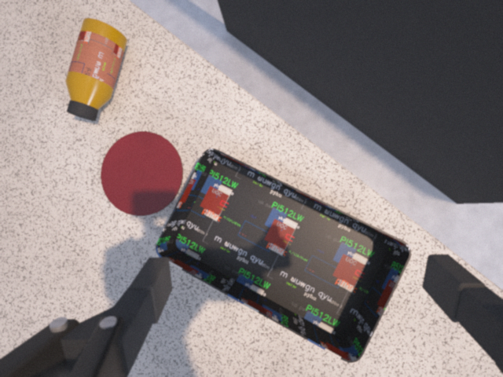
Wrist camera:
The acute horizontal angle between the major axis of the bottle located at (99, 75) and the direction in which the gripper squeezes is 74°.
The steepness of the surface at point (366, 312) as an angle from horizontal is 90°.
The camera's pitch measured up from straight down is 7°.
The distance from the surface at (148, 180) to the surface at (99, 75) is 12.6 centimeters.
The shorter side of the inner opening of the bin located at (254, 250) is 11.8 centimeters.
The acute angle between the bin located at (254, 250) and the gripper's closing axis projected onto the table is 28°.
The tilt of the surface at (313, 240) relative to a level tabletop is 0°.
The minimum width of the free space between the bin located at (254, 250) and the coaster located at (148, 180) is 2.2 centimeters.
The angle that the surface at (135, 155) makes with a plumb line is 90°.
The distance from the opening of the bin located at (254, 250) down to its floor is 5.0 centimeters.
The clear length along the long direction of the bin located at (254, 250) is 21.4 centimeters.
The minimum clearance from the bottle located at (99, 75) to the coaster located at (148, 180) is 3.2 centimeters.
